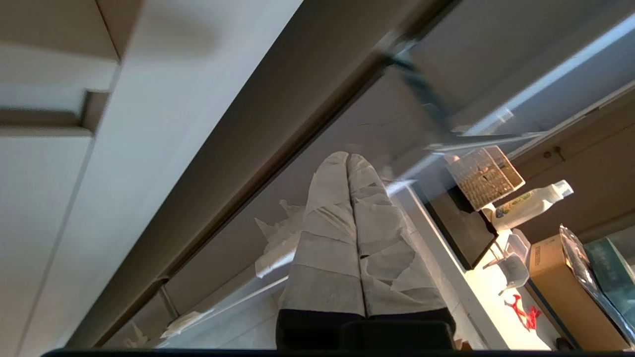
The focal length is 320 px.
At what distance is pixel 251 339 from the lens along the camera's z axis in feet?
3.957

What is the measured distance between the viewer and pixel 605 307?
36.39 inches

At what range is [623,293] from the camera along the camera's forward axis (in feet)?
3.010

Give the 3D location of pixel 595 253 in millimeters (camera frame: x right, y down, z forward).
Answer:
(879, 223, 1005)

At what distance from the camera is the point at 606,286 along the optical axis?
94.7 cm

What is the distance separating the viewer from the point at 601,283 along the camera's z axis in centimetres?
95.4

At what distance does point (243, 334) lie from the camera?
118.3 centimetres

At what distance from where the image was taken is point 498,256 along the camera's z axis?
944 mm

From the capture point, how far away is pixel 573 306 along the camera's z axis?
0.957 meters

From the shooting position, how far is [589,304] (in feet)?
3.056
